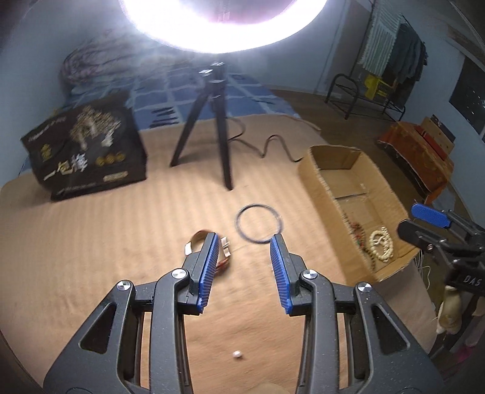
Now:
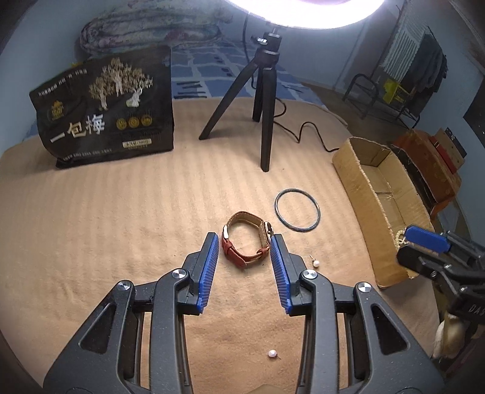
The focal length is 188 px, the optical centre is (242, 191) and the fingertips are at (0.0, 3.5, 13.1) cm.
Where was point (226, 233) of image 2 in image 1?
[189, 250]
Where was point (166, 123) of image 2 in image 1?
[136, 157]
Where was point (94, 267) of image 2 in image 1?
[88, 283]
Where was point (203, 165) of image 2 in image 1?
[172, 191]
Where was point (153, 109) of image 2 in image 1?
[123, 147]
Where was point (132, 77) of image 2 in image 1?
[103, 120]
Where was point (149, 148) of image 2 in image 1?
[125, 180]
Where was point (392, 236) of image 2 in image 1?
[359, 240]
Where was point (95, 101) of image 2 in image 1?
[75, 143]
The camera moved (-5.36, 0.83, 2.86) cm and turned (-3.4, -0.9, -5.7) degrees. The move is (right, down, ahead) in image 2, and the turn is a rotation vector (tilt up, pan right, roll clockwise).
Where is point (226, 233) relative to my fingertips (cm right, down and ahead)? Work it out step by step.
Match in image 1: (189, 250)
Lens distortion: too large to triangulate
Estimated depth ≈ 20.1 cm
Right of the camera = (x - centre x) * depth / focal length = (226 - 242) * 20.1 / 188 = -1.7 cm
Down from the camera = (y - centre y) * depth / focal length = (233 - 191) * 20.1 / 188 = 4.5 cm
Offset = (right, down, depth) - fingertips = (-1.7, 4.5, 20.1) - (0.0, 3.5, 13.1) = (-1.7, 1.0, 7.0) cm
If I closed now, would that point be between the fingertips? no
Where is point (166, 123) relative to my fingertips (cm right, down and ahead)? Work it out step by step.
Match in image 1: (136, 157)
Lens distortion: too large to triangulate
Estimated depth ≈ 24.4 cm
Right of the camera ≈ -11.1 cm
Down from the camera ≈ -9.8 cm
Offset = (right, down, depth) - fingertips = (-11.1, -9.8, 24.4) - (0.0, 3.5, 13.1) = (-11.1, -13.3, 11.3) cm
If I closed now, would that point be between the fingertips? no
